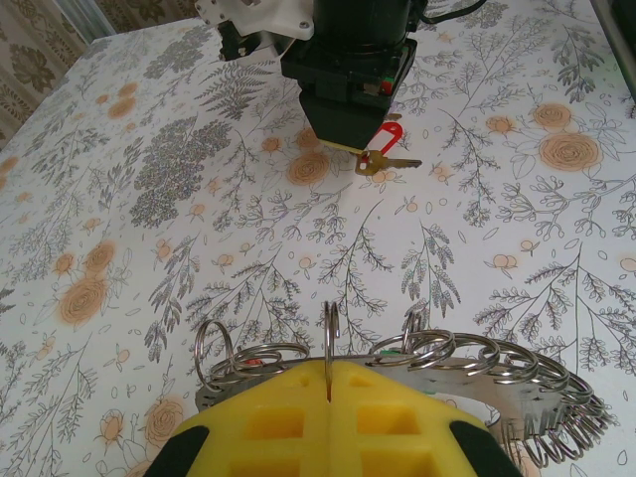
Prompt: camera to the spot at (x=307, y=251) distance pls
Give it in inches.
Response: Estimated at 11.4 in.

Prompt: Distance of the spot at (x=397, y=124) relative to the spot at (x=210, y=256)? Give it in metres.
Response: Roughly 0.195 m.

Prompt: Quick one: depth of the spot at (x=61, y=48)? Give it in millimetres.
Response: The camera is 643 mm from the spot at (x=61, y=48).

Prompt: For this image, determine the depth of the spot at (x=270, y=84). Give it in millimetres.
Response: Looks like 433 mm.

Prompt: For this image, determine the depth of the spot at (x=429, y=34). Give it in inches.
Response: That's 16.1 in.

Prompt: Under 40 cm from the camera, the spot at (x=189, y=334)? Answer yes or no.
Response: yes

